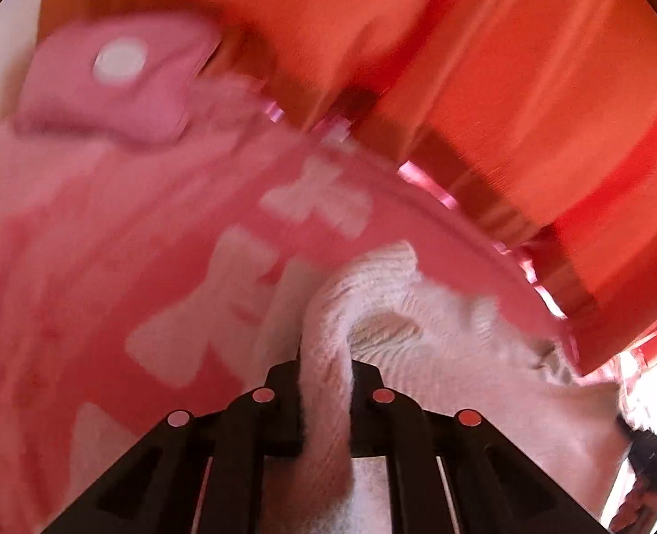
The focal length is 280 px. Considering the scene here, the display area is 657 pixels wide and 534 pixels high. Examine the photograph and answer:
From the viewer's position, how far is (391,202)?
0.28 m

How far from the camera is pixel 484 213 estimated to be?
0.32 metres

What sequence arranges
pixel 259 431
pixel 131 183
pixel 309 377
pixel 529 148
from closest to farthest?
pixel 259 431 → pixel 309 377 → pixel 131 183 → pixel 529 148

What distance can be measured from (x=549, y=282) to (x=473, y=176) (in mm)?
245

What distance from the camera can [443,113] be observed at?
23.7 centimetres

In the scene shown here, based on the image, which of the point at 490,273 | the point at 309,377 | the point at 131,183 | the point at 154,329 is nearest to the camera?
the point at 309,377

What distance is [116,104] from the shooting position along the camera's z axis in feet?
0.47

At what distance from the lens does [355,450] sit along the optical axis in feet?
0.22

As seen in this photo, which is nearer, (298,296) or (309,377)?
(309,377)

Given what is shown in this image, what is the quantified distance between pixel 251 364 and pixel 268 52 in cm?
25.7

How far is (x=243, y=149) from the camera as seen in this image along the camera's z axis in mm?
225

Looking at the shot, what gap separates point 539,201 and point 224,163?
36.0 centimetres

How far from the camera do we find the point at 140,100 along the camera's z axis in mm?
155

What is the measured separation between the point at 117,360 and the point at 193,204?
0.376 feet

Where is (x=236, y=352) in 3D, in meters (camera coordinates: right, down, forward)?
(-0.047, 0.044, 0.132)

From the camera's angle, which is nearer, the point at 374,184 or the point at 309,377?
the point at 309,377

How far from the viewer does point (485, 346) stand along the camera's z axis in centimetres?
21.8

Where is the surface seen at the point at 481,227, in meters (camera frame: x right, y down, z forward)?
(0.207, -0.053, 0.331)

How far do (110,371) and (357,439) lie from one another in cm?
11.6

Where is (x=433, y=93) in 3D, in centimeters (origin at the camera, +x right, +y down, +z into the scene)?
(9.9, -16.2, 20.9)

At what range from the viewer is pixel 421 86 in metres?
0.20

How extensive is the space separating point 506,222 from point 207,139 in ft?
1.21

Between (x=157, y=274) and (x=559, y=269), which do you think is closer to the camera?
(x=157, y=274)
